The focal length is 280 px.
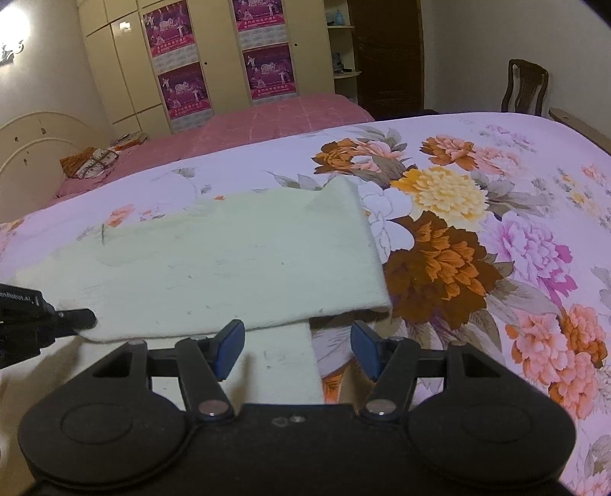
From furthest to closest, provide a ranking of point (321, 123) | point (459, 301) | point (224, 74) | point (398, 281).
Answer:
1. point (224, 74)
2. point (321, 123)
3. point (398, 281)
4. point (459, 301)

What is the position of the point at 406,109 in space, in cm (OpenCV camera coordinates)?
(121.5, -175.5, 278.2)

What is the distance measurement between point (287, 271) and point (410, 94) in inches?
131.87

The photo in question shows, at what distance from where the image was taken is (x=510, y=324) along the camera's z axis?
16.3cm

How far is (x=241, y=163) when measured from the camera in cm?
41.0

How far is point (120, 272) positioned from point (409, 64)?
3369mm

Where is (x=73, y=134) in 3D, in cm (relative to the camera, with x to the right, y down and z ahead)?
(-165.5, -92.6, 140.4)

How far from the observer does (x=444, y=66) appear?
2238 mm

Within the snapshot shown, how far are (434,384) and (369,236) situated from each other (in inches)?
5.40

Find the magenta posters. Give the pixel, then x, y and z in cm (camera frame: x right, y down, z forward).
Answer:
(183, 89), at (-100.2, -146.2, 194.5)

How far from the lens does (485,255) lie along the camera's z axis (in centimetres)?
21.4

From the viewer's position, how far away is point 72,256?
0.304 m

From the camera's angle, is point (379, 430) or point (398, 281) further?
point (398, 281)

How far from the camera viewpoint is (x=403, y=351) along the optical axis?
0.277 feet

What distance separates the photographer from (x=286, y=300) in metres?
0.202

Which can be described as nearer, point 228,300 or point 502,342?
point 502,342

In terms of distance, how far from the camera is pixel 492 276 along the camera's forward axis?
19.7cm

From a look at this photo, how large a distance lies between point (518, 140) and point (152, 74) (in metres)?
2.560
